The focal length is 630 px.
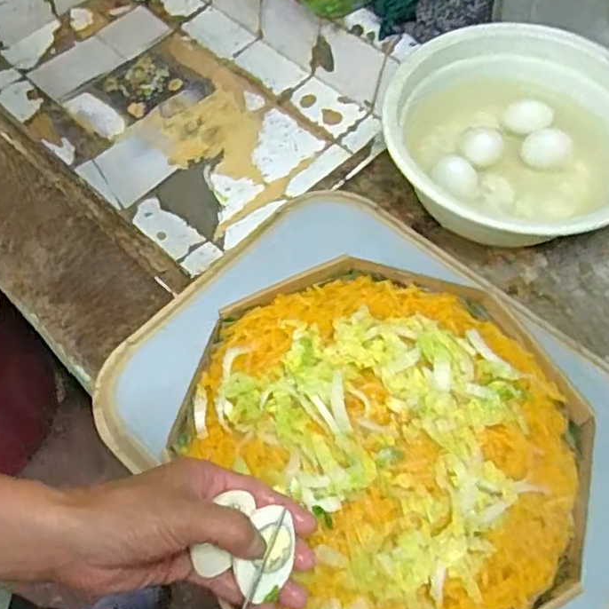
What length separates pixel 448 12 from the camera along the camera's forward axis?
72.7 cm

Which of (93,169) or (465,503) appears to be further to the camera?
(93,169)

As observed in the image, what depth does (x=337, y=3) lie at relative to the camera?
0.790 metres

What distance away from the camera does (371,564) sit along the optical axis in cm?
42.1

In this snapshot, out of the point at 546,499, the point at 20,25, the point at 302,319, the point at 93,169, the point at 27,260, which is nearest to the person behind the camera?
the point at 546,499

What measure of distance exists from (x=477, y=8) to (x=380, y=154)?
203 mm

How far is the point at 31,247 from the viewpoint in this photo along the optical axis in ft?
2.033

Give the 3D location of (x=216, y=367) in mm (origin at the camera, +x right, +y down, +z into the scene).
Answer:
(-74, 53, 515)

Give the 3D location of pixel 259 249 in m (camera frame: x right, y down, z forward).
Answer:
(-0.044, -0.054, 0.608)

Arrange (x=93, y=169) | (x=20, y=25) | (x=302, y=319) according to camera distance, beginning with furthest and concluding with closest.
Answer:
(x=20, y=25), (x=93, y=169), (x=302, y=319)

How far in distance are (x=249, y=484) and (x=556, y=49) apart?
530mm

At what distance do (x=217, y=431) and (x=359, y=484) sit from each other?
0.119 meters

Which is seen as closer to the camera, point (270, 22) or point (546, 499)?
point (546, 499)

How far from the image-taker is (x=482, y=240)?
643mm

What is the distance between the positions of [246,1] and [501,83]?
436 millimetres

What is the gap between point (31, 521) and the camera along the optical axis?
32.4 centimetres

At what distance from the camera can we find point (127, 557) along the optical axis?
0.335m

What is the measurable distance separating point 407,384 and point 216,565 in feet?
0.655

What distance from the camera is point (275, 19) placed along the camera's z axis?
2.852ft

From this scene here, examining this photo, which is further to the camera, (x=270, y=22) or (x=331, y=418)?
(x=270, y=22)

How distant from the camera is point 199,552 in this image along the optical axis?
380 millimetres

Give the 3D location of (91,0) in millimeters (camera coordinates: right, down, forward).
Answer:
(-329, -469, 954)

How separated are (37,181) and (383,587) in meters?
0.529
